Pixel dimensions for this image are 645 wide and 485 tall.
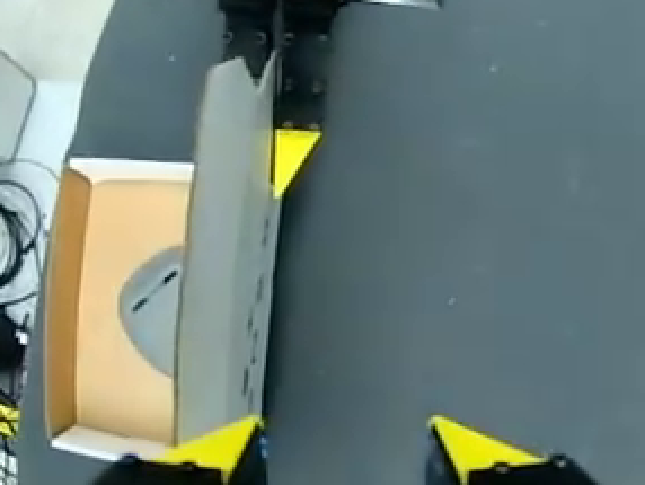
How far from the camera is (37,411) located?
30.6 cm

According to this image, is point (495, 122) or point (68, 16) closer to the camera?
point (495, 122)

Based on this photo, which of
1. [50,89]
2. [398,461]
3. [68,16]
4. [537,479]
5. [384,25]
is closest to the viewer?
[537,479]

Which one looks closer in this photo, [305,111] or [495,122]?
[305,111]

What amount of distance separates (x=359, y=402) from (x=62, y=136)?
99.0 cm

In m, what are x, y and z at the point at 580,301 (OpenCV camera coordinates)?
(0.204, 0.047, 0.333)

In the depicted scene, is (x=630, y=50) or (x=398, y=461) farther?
(x=630, y=50)

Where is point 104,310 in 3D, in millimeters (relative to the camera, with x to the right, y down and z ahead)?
(-157, 49, 313)

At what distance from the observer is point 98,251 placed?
1.034 feet

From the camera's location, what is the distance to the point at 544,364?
0.327 metres

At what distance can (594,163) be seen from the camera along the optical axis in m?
0.345

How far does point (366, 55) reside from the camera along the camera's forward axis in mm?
342

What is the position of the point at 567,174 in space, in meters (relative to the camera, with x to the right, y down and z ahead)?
(0.196, -0.054, 0.342)

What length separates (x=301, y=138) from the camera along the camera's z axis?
20.2 cm

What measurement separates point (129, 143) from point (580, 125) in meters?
0.362

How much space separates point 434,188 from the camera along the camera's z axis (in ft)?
1.098

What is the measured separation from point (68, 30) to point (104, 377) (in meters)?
1.227

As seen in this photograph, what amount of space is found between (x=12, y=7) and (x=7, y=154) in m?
0.632

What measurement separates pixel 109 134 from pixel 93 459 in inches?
9.75

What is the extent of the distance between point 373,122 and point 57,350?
278 millimetres

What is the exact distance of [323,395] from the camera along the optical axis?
317 millimetres

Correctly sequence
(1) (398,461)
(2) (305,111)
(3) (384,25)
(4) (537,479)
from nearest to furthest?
(4) (537,479) < (2) (305,111) < (1) (398,461) < (3) (384,25)

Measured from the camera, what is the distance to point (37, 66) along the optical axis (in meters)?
1.114
